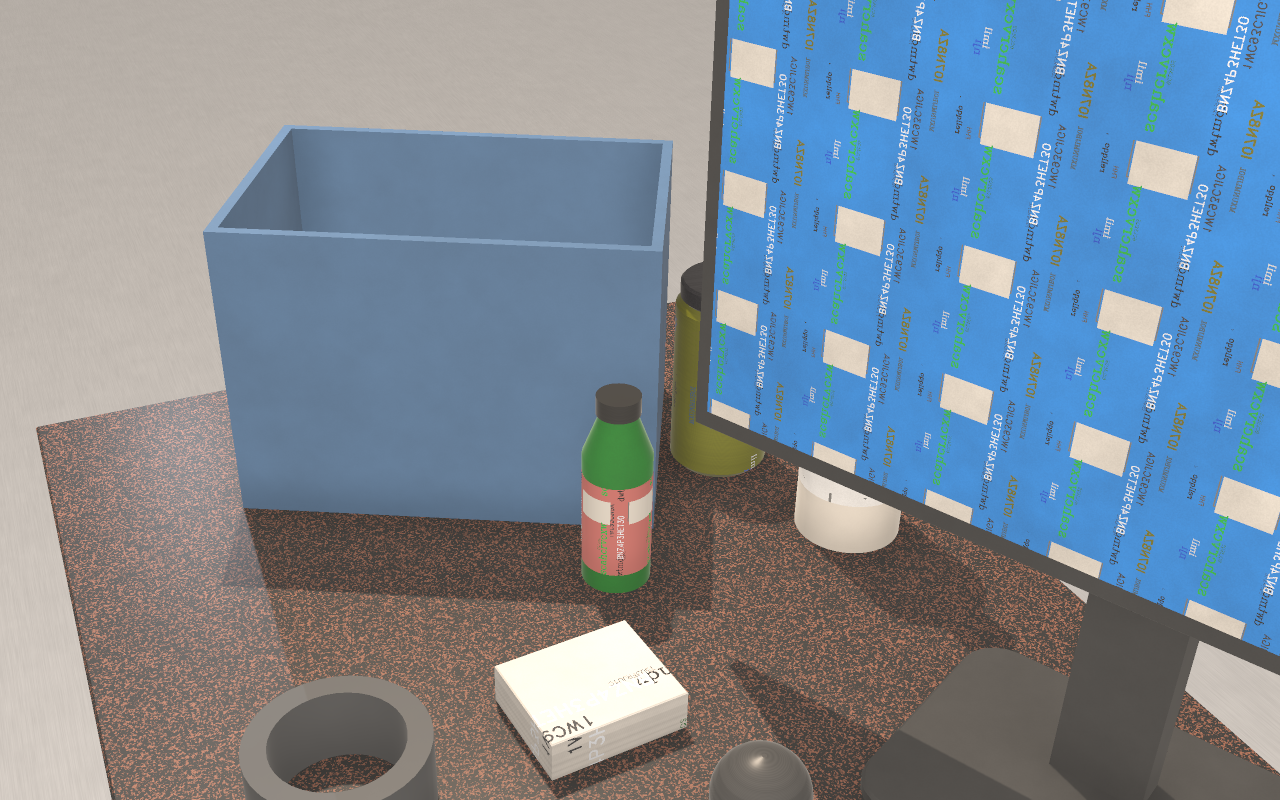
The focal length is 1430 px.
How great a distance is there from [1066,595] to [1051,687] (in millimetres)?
111

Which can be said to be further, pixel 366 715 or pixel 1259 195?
pixel 366 715

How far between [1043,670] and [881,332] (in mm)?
272

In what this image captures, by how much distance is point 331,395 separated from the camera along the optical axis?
3.253ft

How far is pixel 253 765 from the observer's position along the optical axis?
2.502ft

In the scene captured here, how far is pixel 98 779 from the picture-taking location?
182.7 cm

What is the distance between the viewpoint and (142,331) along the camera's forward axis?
9.346ft

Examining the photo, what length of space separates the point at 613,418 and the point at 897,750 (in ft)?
0.872

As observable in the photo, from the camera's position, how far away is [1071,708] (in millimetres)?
803

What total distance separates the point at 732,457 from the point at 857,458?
0.267m

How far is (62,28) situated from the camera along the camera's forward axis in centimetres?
455.4

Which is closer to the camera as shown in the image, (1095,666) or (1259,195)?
(1259,195)

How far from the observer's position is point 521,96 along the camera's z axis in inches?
161.33

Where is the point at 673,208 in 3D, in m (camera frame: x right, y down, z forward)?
(0.080, -0.460, 3.434)

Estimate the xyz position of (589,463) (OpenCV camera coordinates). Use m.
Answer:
(-0.033, 0.041, 0.927)

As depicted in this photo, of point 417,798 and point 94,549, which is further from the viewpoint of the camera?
point 94,549

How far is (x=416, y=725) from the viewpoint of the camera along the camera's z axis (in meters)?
0.791
